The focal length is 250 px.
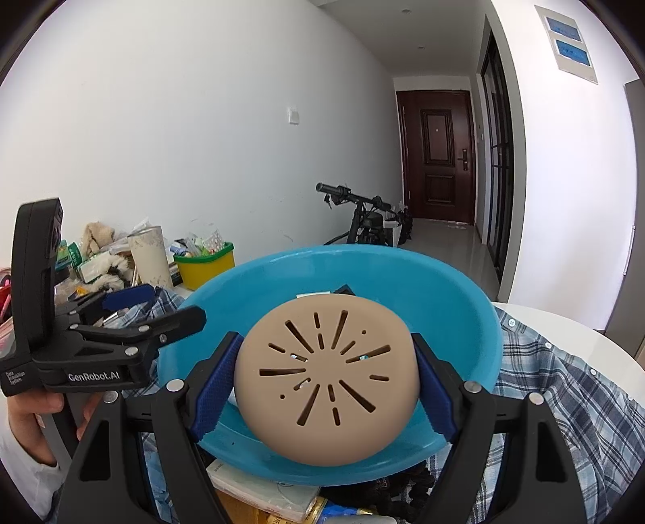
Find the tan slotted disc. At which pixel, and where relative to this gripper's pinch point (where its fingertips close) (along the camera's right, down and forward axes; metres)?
(327, 379), offset (0.001, 0.006, -0.039)

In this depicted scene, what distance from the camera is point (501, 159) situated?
181.8 cm

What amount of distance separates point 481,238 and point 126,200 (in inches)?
138.65

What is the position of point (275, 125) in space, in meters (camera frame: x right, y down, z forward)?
(-0.231, -0.735, 1.100)

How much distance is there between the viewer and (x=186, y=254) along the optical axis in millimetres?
495

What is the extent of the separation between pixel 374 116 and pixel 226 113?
6.889ft

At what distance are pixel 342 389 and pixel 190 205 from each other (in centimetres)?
89.3

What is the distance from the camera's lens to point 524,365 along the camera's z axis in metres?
0.22

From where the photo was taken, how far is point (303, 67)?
1.17 m

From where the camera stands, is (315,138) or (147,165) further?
(315,138)

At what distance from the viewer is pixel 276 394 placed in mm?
85

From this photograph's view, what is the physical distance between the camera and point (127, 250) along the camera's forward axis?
1.624 feet

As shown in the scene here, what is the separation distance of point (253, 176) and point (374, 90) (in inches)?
91.22

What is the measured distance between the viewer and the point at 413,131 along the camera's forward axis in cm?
332.2

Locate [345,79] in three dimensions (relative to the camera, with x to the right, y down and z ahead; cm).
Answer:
(20.7, -163.9, 166.2)

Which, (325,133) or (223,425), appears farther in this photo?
(325,133)

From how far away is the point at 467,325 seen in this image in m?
0.21

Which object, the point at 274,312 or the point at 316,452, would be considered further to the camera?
the point at 274,312
